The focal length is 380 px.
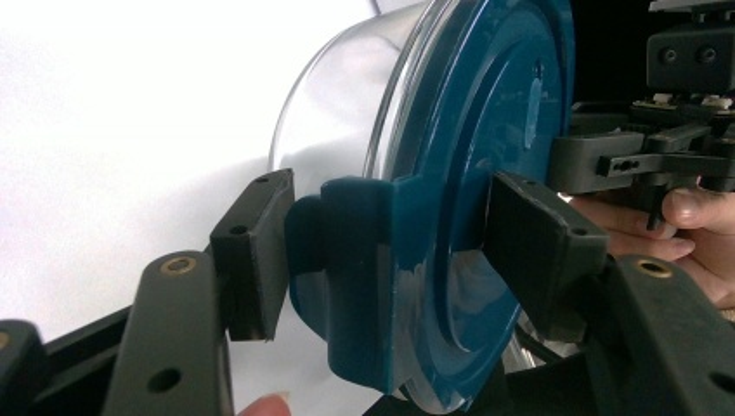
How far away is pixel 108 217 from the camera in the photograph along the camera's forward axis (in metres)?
0.131

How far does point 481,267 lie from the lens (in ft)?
0.437

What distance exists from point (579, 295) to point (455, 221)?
34mm

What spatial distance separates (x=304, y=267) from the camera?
0.325 feet

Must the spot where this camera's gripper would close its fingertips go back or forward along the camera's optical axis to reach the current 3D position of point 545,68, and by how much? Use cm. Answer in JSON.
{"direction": "forward", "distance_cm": 3.6}

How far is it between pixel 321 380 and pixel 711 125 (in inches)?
8.78

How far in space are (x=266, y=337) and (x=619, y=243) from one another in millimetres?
232

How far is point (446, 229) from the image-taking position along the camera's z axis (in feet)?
0.322

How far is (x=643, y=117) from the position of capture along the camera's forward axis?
209mm

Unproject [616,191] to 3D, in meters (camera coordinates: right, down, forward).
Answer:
(0.151, -0.010, 0.228)

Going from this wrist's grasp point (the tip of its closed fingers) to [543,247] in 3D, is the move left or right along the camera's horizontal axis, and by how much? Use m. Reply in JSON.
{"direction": "right", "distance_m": 0.033}

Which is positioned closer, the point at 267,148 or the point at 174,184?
the point at 174,184

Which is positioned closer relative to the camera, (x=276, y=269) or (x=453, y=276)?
(x=276, y=269)

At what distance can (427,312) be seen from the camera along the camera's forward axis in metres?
0.102

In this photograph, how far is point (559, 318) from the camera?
0.258 ft

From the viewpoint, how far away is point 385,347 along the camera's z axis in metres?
0.090

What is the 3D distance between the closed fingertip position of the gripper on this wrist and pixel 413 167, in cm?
2.1

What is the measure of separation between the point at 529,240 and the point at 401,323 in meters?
0.036

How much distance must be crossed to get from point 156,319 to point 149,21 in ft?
0.517

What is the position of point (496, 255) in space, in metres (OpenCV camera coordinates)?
(0.036, 0.013, 0.106)

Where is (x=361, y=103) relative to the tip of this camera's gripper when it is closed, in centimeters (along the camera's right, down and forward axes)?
(-0.7, -2.6, 0.2)

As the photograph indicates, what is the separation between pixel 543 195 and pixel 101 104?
0.510 feet

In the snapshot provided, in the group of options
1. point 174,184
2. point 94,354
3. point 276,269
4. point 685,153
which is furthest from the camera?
point 685,153

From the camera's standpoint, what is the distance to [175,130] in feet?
0.513

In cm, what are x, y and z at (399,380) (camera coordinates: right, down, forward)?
(0.8, 4.4, 9.6)

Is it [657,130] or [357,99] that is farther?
[657,130]

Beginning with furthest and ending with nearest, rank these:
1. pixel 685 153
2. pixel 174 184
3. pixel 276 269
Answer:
pixel 685 153
pixel 174 184
pixel 276 269
